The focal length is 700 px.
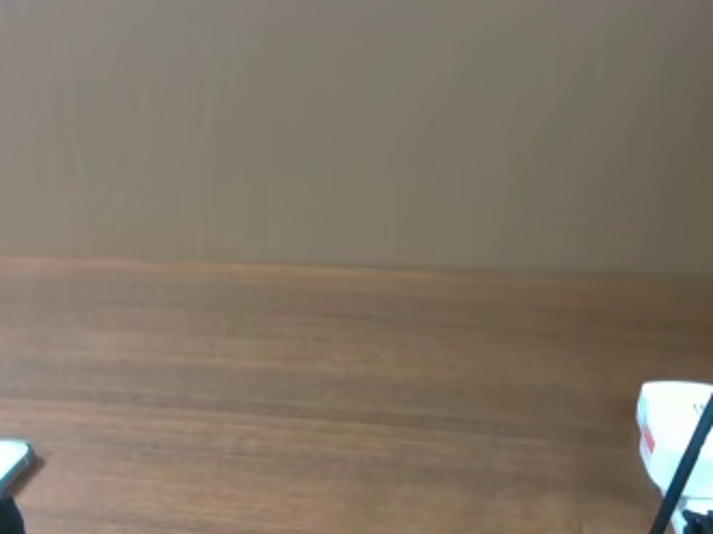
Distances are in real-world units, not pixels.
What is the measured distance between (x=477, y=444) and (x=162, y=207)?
1.293ft

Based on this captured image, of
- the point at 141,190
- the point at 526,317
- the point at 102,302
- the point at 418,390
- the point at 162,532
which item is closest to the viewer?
the point at 162,532

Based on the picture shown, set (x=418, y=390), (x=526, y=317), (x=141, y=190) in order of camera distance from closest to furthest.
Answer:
(x=418, y=390) → (x=526, y=317) → (x=141, y=190)

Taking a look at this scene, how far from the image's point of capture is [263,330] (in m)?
0.54

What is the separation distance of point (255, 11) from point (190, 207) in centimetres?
18.8

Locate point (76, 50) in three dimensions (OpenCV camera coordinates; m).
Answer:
(-0.242, -0.188, 0.610)

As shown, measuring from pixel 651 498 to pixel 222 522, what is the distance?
0.22 metres

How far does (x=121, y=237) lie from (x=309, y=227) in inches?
7.31

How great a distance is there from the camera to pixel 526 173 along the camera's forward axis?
23.88 inches

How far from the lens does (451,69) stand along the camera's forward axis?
579 mm

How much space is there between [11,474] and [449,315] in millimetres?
326

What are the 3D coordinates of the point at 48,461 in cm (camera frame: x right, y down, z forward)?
(-17.6, 11.2, 39.8)

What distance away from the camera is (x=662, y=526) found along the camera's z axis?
1.069 feet

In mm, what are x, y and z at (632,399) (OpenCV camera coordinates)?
(176, 85, 442)

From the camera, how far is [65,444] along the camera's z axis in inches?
16.24

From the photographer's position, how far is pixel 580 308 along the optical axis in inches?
22.24

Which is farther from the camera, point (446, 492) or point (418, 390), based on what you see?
point (418, 390)

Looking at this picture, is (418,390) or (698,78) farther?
(698,78)

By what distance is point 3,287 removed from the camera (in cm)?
62.4

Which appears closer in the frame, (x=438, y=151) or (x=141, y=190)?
(x=438, y=151)

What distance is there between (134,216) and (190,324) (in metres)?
0.17

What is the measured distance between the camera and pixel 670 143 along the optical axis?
581 millimetres

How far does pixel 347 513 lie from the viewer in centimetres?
35.5
